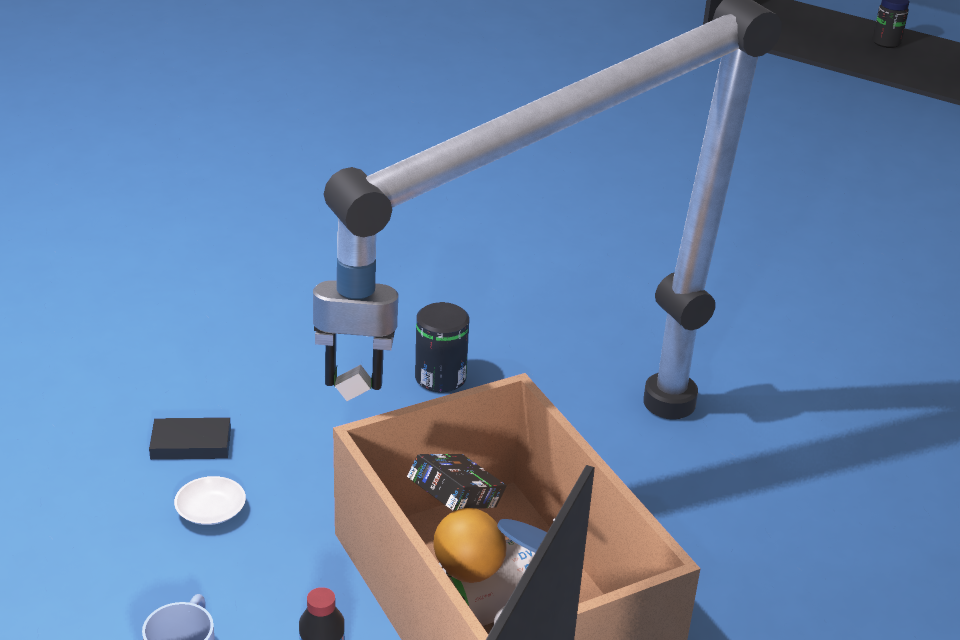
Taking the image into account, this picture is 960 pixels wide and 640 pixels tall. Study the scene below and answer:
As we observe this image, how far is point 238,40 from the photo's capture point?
2.980m

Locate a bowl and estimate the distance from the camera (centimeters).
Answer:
(209, 500), 180.9 centimeters

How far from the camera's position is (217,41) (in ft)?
9.746

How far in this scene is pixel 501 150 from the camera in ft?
5.305

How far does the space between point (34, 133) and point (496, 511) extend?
4.220 feet

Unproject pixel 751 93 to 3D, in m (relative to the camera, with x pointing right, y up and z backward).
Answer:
(0.549, 0.458, -2.881)

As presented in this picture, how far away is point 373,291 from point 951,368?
0.964m

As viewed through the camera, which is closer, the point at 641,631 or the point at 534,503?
the point at 641,631

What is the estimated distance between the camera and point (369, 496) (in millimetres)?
1617

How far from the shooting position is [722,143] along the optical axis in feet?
5.811

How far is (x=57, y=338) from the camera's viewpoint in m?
2.086

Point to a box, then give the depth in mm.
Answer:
(456, 481), 1580 mm

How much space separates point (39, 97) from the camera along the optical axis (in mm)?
2722

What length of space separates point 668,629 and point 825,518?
1.276ft

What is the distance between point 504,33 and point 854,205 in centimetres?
92.1

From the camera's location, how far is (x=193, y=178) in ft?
8.177

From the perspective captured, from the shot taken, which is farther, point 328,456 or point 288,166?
point 288,166

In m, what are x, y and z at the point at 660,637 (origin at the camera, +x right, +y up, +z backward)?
(0.196, -0.344, -1.546)
